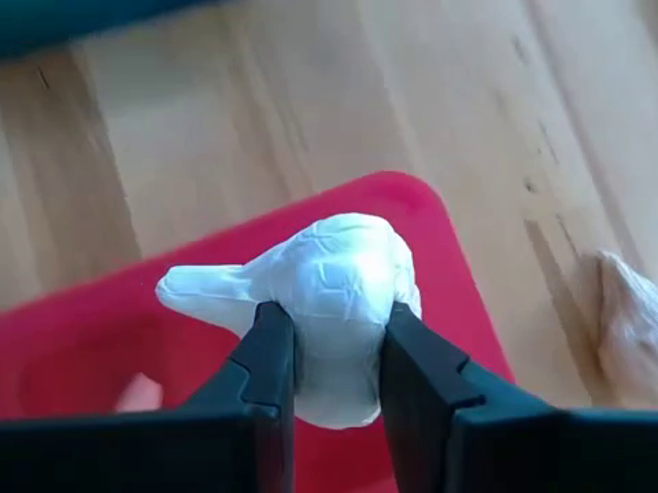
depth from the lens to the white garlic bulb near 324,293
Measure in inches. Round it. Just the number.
4

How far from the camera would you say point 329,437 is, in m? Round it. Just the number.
0.20

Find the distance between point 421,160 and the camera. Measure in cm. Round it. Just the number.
22

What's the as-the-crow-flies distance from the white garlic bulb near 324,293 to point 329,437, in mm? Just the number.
128

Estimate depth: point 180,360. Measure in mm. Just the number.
190

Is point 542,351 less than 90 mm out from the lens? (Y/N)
N

